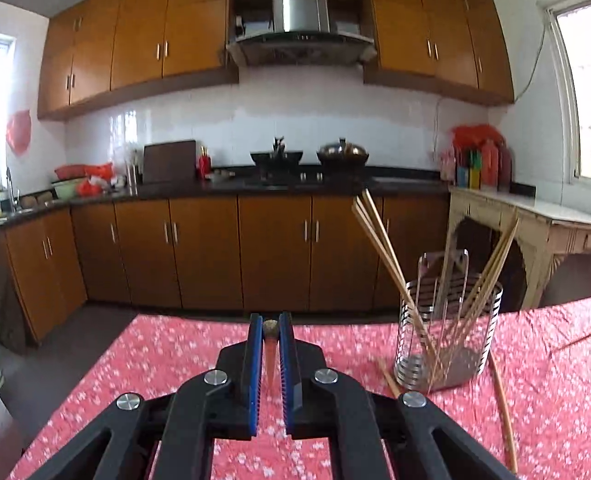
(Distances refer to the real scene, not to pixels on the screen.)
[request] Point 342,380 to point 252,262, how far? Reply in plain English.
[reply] Point 252,262 lies at a distance from point 342,380 of about 145.6 cm.
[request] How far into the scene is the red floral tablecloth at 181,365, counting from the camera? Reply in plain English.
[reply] Seen from the camera, the red floral tablecloth at 181,365 lies at a depth of 35.3 cm.
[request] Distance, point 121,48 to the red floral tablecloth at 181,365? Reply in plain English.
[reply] The direct distance between point 121,48 and the red floral tablecloth at 181,365 works out to 199.5 cm.
